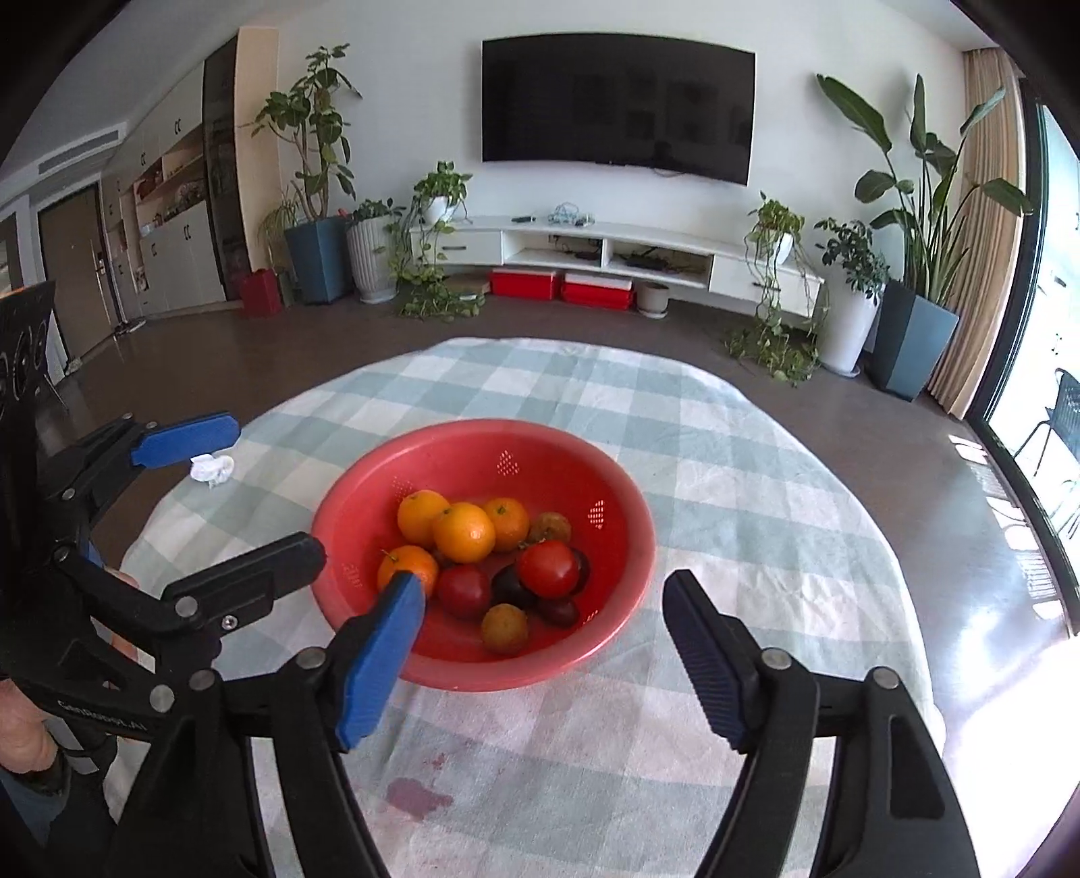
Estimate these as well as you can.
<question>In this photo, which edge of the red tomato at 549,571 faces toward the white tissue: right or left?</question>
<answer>left</answer>
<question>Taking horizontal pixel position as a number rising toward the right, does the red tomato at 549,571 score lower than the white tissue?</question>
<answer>no</answer>
